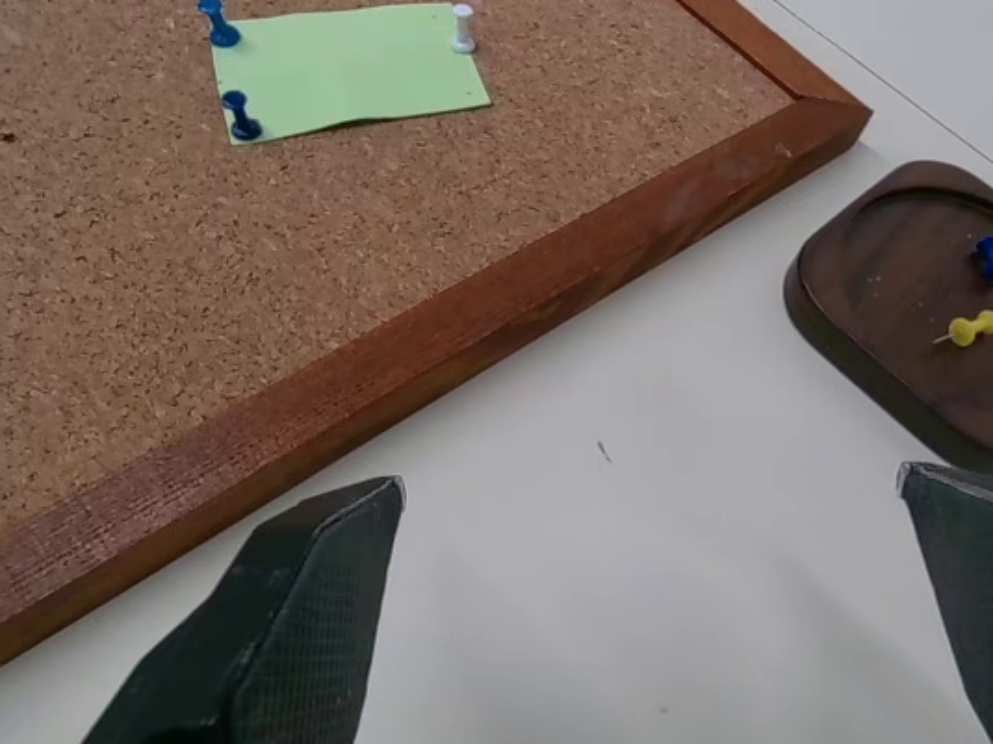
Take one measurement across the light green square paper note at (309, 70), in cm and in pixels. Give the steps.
Real span ≈ 7.1 cm
Endpoints: (217, 86), (451, 48)
Span in the image = √((451 − 217)² + (86 − 48)²) = 237 px
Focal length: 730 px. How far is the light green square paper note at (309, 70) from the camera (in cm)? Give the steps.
Distance from the camera = focal length × real span / span in the image = 730 × 7.1 / 237 = 21.9 cm
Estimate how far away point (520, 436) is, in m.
0.185
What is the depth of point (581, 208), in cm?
20.9
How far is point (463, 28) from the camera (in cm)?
22.6
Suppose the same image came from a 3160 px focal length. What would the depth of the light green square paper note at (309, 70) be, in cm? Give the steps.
Distance from the camera = focal length × real span / span in the image = 3160 × 7.1 / 237 = 94.7 cm
